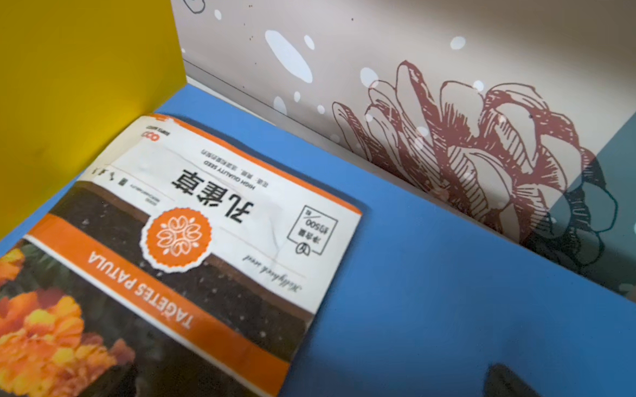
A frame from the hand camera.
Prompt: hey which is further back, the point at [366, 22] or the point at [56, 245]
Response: The point at [366, 22]

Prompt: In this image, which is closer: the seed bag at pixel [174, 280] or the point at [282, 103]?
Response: The seed bag at pixel [174, 280]

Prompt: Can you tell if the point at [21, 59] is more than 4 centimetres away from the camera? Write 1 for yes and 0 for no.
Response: 1

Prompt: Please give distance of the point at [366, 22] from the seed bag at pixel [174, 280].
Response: 26.7 centimetres

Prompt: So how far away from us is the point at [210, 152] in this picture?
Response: 15.4 centimetres

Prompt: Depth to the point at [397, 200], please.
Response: 15.8 centimetres

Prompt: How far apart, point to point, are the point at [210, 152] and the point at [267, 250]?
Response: 4.9 centimetres

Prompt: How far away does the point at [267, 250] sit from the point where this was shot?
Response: 13.5 centimetres

